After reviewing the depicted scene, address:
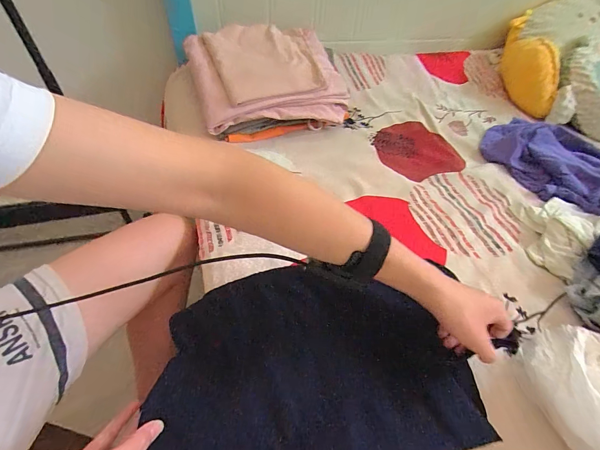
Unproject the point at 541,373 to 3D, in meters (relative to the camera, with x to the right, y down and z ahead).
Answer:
(0.297, 0.181, 0.368)

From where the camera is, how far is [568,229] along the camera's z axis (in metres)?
0.532

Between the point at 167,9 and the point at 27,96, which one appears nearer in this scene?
the point at 27,96

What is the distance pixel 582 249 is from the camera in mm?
508

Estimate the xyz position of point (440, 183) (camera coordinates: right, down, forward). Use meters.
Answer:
(0.305, -0.090, 0.656)

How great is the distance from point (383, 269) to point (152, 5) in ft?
3.521

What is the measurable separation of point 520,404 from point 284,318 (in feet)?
1.023

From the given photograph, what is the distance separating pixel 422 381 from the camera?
0.364 m

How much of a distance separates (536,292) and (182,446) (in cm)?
53.7

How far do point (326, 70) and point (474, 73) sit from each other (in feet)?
1.992

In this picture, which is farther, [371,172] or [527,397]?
[371,172]

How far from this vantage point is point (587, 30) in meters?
0.904

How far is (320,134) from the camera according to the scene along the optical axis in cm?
76.3

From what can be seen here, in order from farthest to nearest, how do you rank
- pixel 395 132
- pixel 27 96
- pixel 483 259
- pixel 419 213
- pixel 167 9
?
pixel 167 9 > pixel 395 132 > pixel 419 213 > pixel 483 259 > pixel 27 96

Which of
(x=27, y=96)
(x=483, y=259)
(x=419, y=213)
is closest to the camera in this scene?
(x=27, y=96)

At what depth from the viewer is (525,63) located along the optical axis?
0.826 meters

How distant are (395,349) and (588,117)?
892 mm

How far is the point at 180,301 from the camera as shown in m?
0.580

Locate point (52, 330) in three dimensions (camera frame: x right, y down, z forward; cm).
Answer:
(-31.9, 13.6, 43.6)

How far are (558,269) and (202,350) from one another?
0.578 meters

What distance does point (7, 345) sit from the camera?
16.08 inches

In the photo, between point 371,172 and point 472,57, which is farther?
point 472,57

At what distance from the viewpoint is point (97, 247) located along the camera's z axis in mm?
544
